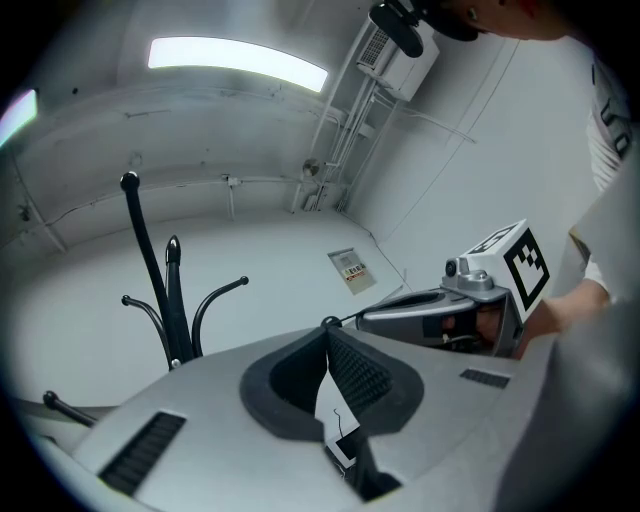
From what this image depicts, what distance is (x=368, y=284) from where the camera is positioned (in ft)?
5.354

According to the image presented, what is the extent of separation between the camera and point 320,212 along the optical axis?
215.7cm

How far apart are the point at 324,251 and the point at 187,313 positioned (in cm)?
138.7

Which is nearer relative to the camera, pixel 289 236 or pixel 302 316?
pixel 302 316

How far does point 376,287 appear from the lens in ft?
5.406

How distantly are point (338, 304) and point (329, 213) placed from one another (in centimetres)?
139.9

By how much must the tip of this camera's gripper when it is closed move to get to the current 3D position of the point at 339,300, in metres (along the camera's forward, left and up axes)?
(1.261, -0.144, -0.377)

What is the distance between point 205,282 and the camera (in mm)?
1007

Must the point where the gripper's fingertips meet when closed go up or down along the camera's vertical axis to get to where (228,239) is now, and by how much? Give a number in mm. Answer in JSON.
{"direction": "up", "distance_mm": 198}

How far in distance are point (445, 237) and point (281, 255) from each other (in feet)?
5.814

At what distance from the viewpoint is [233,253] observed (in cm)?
125.6

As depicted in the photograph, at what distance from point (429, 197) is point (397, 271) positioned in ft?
3.379

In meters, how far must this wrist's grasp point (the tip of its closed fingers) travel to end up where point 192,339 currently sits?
0.208

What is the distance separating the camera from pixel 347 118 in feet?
4.499

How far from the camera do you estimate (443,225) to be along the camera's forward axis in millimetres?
1403

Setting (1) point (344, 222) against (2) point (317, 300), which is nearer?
(2) point (317, 300)

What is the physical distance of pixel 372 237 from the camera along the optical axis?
219.2cm

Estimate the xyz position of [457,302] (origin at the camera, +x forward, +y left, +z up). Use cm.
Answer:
(10.0, -11.3, -4.1)

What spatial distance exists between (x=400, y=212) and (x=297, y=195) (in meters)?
1.309

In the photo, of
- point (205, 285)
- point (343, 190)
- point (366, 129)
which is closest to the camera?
point (205, 285)

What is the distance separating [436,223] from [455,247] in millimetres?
340

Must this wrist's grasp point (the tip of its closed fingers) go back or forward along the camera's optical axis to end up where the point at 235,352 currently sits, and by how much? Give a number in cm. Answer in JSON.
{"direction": "back", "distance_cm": 4.4}

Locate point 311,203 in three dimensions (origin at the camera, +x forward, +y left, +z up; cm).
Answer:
(201.9, 16.1, 70.3)

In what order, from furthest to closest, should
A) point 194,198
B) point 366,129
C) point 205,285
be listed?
point 366,129 → point 194,198 → point 205,285

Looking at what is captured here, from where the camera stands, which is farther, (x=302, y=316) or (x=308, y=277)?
(x=308, y=277)

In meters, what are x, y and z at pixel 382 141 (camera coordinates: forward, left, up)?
(1.681, -0.796, 1.521)

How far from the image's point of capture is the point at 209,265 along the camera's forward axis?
1099 mm
